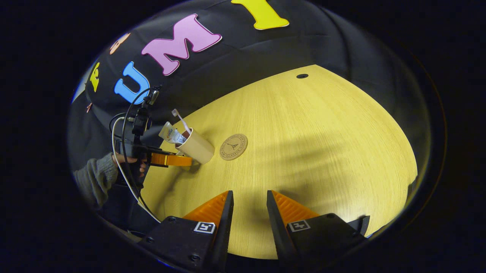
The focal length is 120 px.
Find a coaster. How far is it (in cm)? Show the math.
Position in the image: (235, 144)
Edges: (221, 157), (246, 136)
Apparent size = √((246 − 221)² + (157 − 136)²) = 33 px
Real size ≈ 9.1 cm
Depth = focal length × real size ÷ apparent size = 120 × 9.1 ÷ 33 = 33.1 cm
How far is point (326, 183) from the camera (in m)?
0.14
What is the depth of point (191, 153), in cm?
31.1
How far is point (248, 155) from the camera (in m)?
0.28
